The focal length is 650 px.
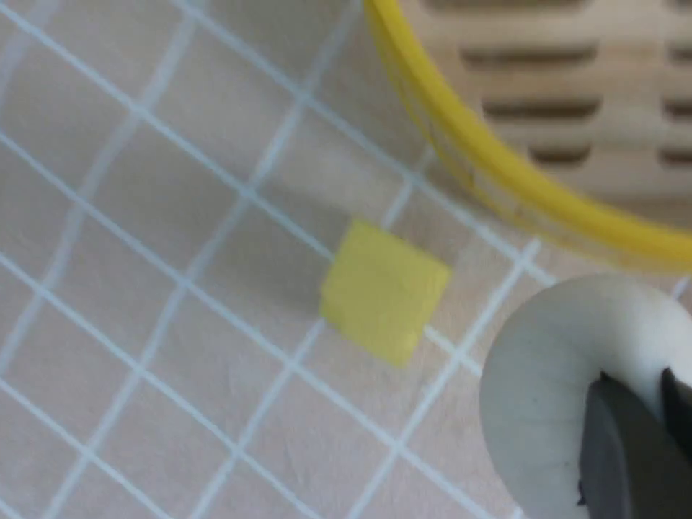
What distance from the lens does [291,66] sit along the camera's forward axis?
0.245 m

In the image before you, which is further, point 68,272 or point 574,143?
point 68,272

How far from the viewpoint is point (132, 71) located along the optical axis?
0.255 m

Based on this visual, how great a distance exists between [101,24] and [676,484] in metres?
0.251

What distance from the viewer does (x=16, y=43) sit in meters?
0.262

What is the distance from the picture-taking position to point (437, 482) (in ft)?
0.795

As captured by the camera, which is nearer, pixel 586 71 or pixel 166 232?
pixel 586 71

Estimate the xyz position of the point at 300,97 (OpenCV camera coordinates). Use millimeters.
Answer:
(-17, -60, 245)

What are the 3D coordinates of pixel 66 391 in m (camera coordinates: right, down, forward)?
(-0.111, 0.052, 0.266)

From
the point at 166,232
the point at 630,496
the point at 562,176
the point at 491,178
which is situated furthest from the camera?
the point at 166,232

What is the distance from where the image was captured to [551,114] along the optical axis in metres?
0.217

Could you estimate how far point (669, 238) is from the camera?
6.56 inches

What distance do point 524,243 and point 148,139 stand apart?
0.484 ft

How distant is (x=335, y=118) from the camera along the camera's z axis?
9.59 inches

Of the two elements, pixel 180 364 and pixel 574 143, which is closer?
pixel 574 143

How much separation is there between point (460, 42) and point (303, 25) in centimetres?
6.0

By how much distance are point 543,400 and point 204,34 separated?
0.195 metres

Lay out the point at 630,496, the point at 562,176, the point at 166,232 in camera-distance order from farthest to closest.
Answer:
1. the point at 166,232
2. the point at 562,176
3. the point at 630,496

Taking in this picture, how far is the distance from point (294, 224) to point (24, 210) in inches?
4.28

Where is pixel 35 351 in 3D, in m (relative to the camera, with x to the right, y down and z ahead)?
(-0.123, 0.037, 0.268)

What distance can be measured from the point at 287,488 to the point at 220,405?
0.041 m

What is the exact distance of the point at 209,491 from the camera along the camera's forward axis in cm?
25.7

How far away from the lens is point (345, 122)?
243mm
